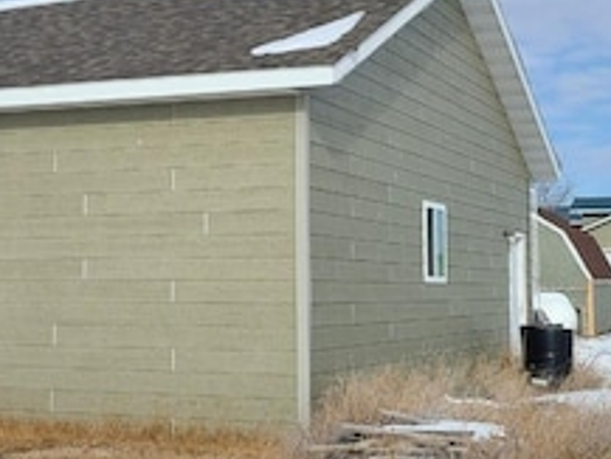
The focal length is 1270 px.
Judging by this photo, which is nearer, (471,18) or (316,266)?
(316,266)

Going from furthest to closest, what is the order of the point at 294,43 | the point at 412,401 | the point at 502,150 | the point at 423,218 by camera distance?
the point at 502,150 → the point at 423,218 → the point at 294,43 → the point at 412,401

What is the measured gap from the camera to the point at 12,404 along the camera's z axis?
1232 centimetres

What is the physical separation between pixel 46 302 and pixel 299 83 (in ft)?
11.2

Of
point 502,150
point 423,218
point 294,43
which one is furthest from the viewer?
point 502,150

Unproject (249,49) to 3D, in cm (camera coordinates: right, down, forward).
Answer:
(-53, -170, 1194)

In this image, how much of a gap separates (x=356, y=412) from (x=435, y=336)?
235 inches

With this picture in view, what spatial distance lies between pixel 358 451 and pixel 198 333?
342 centimetres

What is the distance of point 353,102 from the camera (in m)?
12.7

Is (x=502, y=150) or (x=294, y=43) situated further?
(x=502, y=150)

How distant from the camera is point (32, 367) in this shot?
40.2 ft

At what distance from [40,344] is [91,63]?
2814 millimetres

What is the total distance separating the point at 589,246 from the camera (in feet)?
119

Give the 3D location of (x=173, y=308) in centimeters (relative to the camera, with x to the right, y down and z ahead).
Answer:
(-123, 73, 1178)

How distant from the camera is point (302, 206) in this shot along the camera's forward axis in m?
11.3

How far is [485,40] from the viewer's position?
17485mm

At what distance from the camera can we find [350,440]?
350 inches

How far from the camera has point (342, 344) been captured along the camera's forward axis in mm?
12204

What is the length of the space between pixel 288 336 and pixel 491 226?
7.39 metres

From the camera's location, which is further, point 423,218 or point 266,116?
point 423,218

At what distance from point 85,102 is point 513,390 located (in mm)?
4839

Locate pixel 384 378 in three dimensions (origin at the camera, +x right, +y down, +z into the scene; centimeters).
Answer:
(66, 126, 1089)

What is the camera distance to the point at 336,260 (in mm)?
12115
